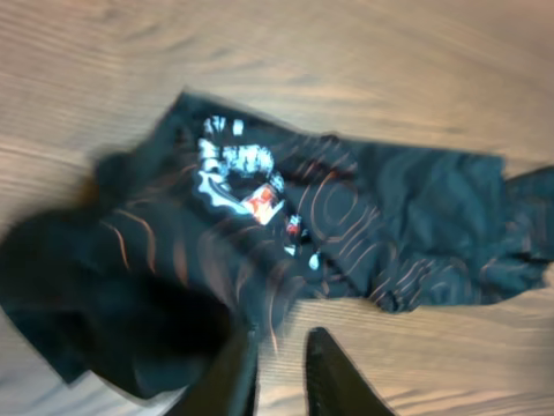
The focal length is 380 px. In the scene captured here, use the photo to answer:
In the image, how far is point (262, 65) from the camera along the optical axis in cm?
34.0

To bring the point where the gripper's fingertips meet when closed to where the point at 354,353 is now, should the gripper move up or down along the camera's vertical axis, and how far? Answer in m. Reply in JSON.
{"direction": "down", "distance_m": 0.104}

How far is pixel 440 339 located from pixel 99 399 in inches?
12.74

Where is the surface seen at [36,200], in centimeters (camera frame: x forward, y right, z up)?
(27.3, -17.4, 0.5)

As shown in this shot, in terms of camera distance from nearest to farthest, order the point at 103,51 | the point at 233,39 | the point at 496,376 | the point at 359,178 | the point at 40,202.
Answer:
1. the point at 40,202
2. the point at 103,51
3. the point at 233,39
4. the point at 359,178
5. the point at 496,376

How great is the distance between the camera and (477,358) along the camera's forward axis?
40.5cm

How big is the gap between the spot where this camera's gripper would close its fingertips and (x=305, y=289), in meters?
0.244

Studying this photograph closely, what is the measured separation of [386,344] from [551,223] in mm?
269

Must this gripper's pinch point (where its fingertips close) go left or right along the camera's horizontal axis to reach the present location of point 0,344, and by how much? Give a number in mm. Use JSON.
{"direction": "left", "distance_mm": 193}

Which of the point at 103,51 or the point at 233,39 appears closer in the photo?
the point at 103,51

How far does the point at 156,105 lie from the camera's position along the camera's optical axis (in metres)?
0.306

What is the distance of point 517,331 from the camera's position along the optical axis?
42.8 cm

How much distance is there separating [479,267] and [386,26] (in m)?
0.279

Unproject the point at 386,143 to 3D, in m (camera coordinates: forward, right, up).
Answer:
(0.380, 0.111, 0.065)

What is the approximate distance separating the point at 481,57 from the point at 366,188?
234mm

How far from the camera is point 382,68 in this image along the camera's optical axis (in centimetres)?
38.5

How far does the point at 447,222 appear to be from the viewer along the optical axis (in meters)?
0.399

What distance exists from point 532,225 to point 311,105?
0.309 m

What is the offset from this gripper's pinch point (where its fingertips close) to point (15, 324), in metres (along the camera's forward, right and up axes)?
(0.166, -0.183, -0.047)

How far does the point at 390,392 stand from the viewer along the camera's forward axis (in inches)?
14.38

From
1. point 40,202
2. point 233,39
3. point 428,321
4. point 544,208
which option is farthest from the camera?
point 544,208

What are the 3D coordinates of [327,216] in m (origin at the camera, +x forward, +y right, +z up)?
(0.338, 0.045, -0.008)

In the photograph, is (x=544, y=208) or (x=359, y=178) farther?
(x=544, y=208)

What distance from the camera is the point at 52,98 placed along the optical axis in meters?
0.281

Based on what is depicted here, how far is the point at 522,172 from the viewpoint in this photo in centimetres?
44.6

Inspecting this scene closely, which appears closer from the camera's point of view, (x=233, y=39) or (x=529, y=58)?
(x=233, y=39)

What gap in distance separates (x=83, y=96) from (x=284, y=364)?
27.5cm
